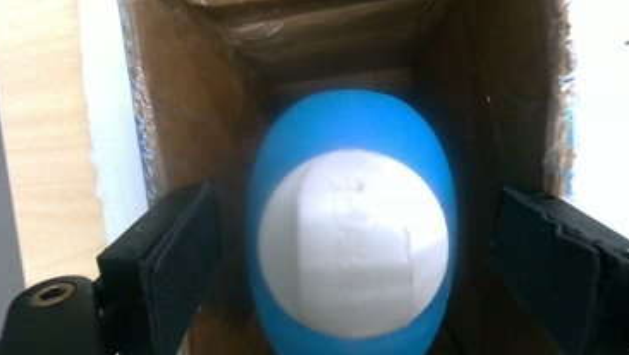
How far apart, point to point, are the box at x=504, y=81 and the point at x=287, y=12? No need to be exact. -> around 3 inches
In this image, which is closer: the point at x=287, y=12 or the point at x=523, y=35? -> the point at x=523, y=35
What's the length of the vector from the point at x=203, y=230 to the point at x=526, y=235? No need to be exact. -> around 3 inches
The box at x=504, y=81 nearer to the lens than the point at x=593, y=50? -> yes
